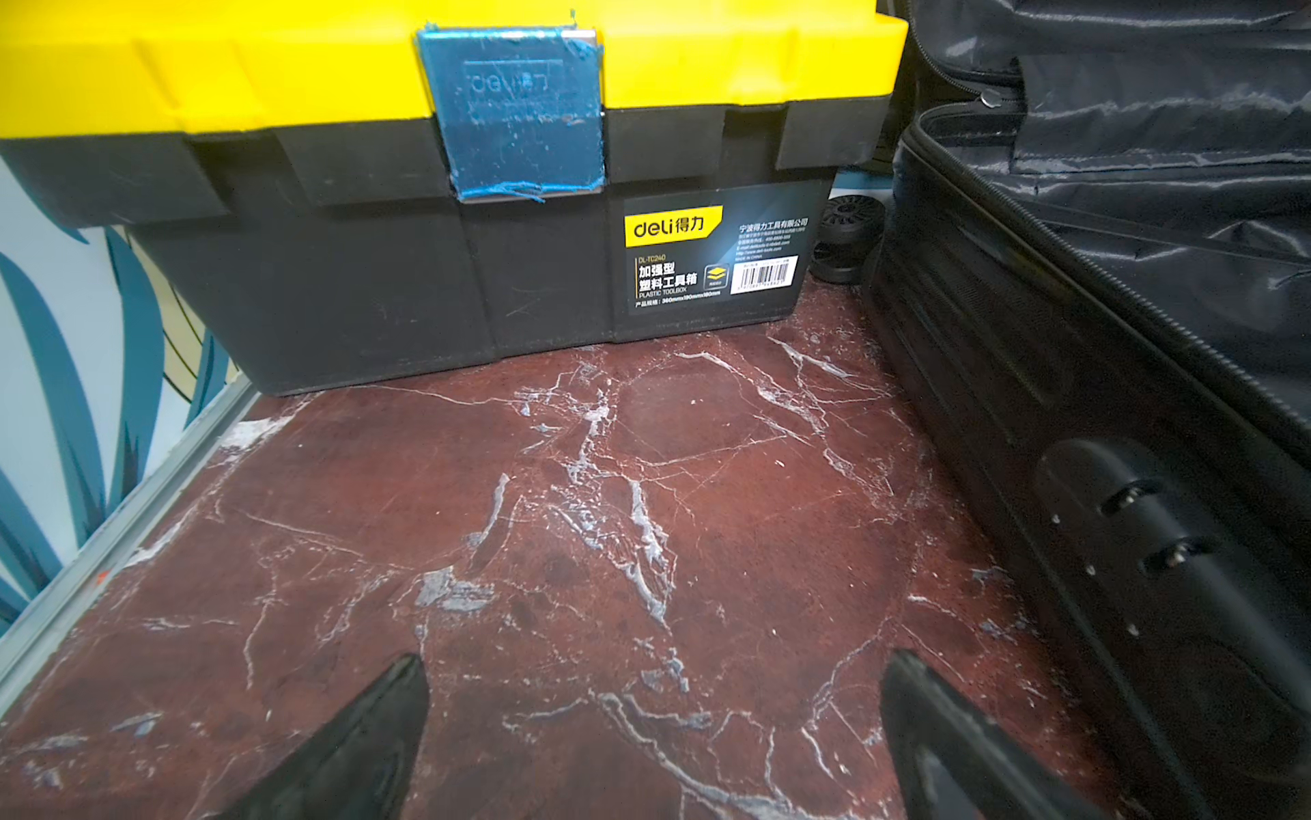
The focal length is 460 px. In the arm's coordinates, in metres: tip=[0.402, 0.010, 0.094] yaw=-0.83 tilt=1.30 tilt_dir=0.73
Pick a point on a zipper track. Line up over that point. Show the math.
Zipper track: pixel (1156, 318)
Going straight down, the gripper lands at: (642, 769)
Offset right in the picture ≈ 0.142 m
Offset up in the picture ≈ 0.077 m
Picture right, in the arm's axes = (cos(yaw), sin(yaw)) = (cos(-0.83), sin(-0.83)) = (0.675, -0.738)
Picture up, in the arm's axes = (-sin(yaw), cos(yaw)) = (0.738, 0.675)
Move = offset right * picture right + offset up * picture up = 0.142 * (0.675, -0.738) + 0.077 * (0.738, 0.675) = (0.153, -0.053) m
New position = tip + move = (0.402, 0.010) + (0.153, -0.053) = (0.555, -0.043) m
Length of the move = sqrt(0.153^2 + (-0.053)^2) = 0.162 m
Already lined up (within 0.02 m)? 0.162 >= 0.02, so no
